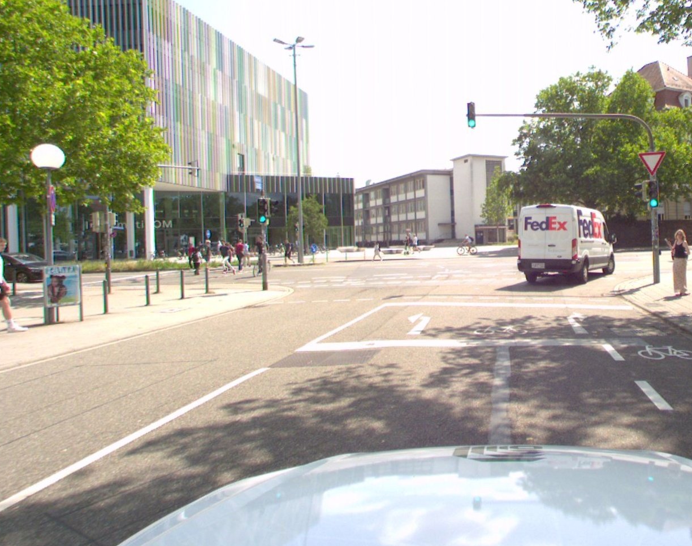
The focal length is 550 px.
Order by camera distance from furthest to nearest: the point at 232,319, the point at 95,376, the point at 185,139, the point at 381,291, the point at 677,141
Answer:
the point at 185,139 > the point at 677,141 > the point at 381,291 > the point at 232,319 > the point at 95,376

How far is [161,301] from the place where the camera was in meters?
17.9

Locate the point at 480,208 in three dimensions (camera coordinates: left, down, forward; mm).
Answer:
(-19523, -9069, 76275)

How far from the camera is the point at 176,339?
11.0 m

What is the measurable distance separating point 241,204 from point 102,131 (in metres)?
55.6

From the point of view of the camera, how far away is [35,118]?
19134 millimetres

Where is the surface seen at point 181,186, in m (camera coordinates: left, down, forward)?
(16.90, -9.65, 66.52)

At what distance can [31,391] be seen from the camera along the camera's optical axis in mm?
7571

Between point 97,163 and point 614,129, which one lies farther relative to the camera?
point 614,129

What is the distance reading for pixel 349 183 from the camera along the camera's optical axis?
79.3 m

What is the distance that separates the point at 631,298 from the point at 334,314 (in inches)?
279

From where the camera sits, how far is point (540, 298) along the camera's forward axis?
1314 centimetres

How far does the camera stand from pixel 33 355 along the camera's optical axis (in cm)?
1031

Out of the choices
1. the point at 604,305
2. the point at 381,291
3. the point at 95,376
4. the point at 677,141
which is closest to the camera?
the point at 95,376

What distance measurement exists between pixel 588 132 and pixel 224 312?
132ft

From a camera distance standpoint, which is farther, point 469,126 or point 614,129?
point 614,129

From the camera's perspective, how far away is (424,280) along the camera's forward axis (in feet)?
66.6

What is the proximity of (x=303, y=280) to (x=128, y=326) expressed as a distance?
12251 mm

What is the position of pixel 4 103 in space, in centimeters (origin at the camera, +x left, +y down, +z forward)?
(955, -500, 1903)

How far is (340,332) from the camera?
382 inches

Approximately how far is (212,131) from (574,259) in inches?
2488

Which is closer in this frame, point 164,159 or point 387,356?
point 387,356

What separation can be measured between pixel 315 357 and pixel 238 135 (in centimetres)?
7412
